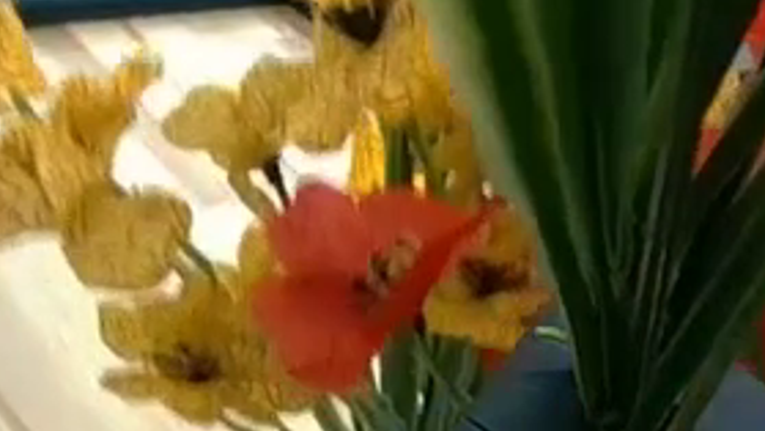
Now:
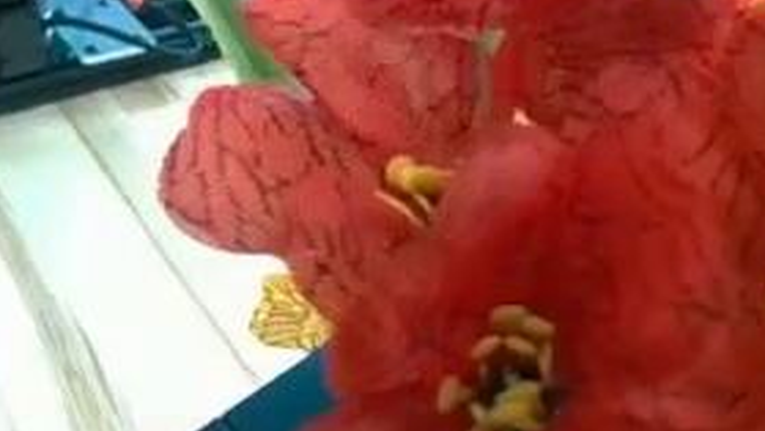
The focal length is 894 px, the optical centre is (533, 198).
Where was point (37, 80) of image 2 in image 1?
out of view
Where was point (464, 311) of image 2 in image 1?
moved
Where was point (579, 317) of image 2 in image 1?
moved
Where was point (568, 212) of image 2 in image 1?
moved
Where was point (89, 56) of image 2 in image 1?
out of view
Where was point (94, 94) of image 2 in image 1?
out of view
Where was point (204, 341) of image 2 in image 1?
out of view
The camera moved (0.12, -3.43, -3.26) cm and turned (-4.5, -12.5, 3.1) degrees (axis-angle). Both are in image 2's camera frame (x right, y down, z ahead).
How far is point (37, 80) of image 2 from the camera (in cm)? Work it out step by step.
Same point in image 1: out of view, so can't triangulate
Depth ≈ 56.7 cm
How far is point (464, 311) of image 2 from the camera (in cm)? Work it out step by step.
Same point in image 1: it moved, so can't triangulate
Depth ≈ 6.9 cm
